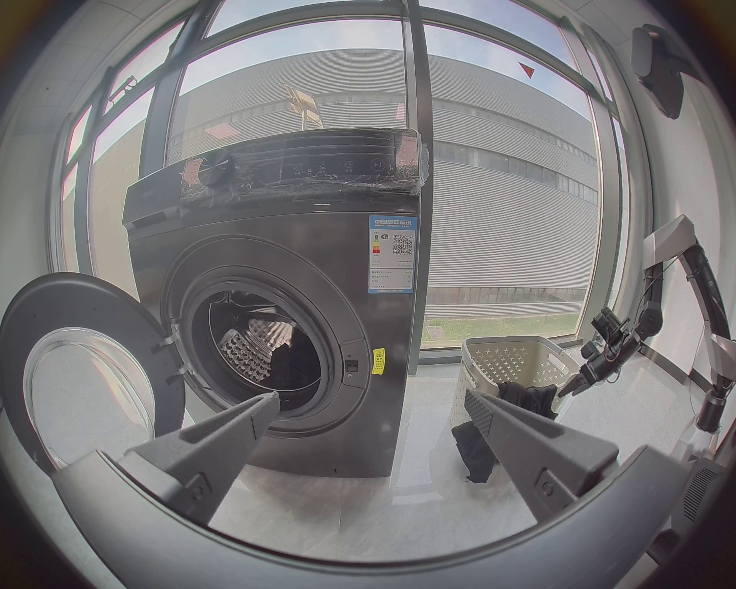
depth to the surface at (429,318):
39.7in
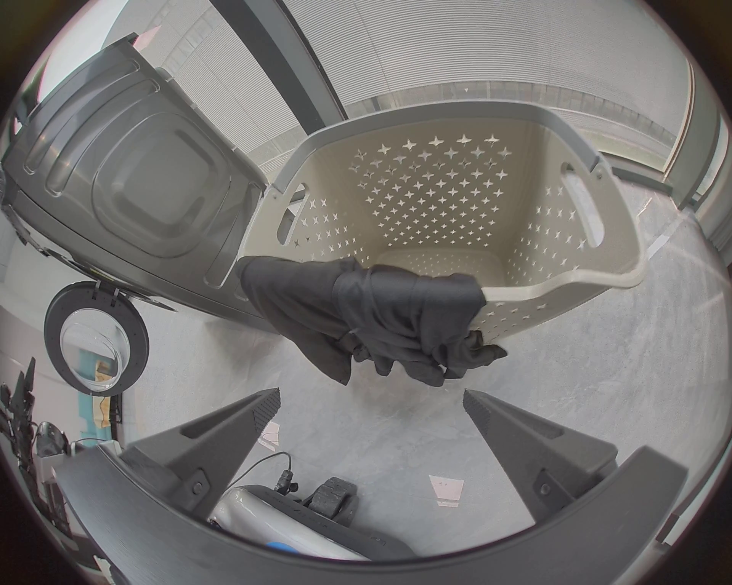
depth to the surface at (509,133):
7.3in
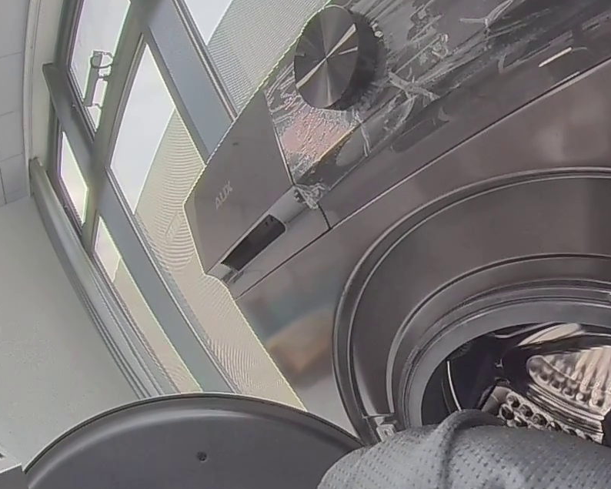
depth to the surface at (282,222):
12.9in
